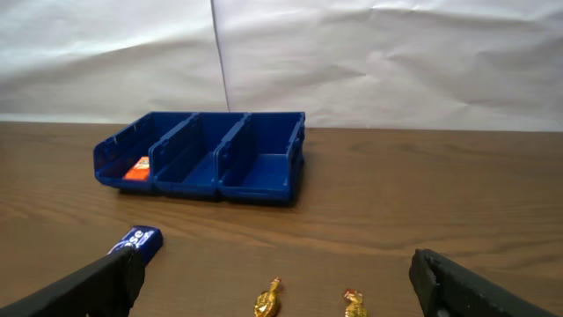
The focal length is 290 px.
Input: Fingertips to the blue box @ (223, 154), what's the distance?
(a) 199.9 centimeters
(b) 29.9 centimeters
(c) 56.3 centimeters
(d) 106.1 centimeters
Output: b
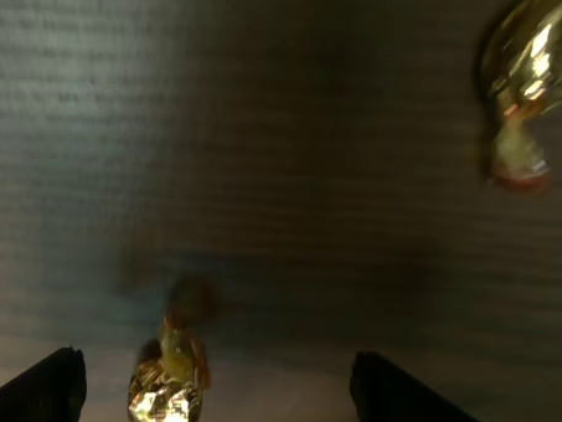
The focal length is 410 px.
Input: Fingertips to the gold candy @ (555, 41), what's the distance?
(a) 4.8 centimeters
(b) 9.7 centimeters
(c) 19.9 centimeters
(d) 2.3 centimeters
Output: b
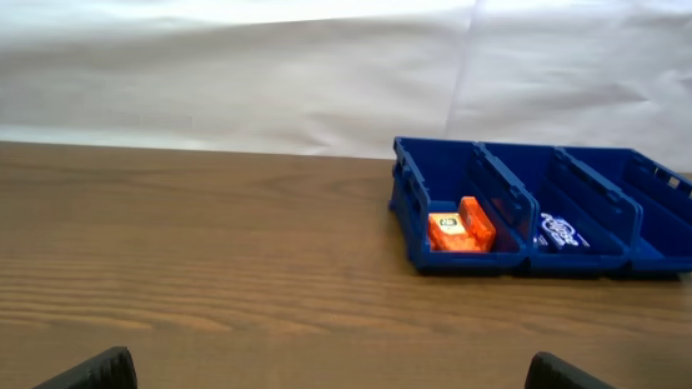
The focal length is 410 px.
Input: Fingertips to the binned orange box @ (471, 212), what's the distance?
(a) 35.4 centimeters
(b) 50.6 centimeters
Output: a
